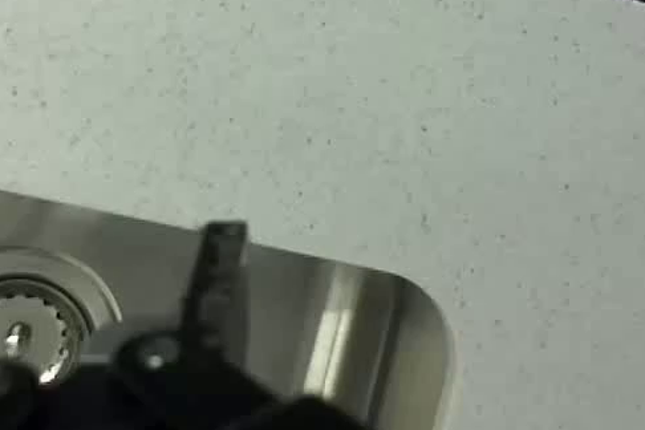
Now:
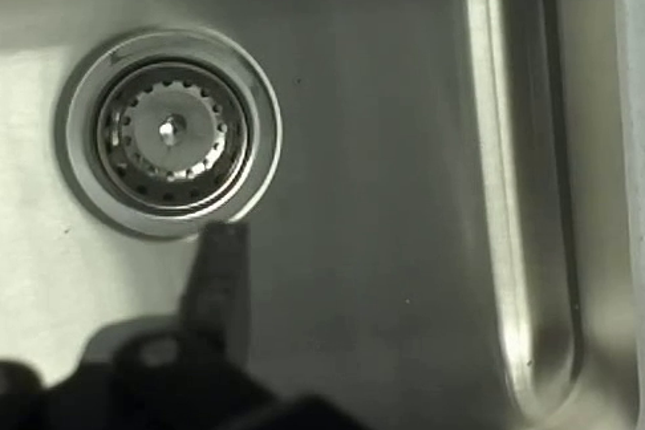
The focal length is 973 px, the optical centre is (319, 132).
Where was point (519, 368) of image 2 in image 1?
out of view
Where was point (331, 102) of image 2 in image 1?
hidden
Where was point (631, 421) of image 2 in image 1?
out of view
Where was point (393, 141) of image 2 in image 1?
hidden
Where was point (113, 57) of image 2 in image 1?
out of view
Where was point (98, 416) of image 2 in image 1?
on the gripper
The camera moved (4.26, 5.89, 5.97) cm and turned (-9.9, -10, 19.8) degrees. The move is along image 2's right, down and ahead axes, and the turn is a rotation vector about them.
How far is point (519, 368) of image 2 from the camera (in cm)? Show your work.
In image 1: out of view, so can't triangulate
Depth ≈ 54.6 cm
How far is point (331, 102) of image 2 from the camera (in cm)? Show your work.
In image 1: hidden, so can't triangulate
Depth ≈ 53.8 cm
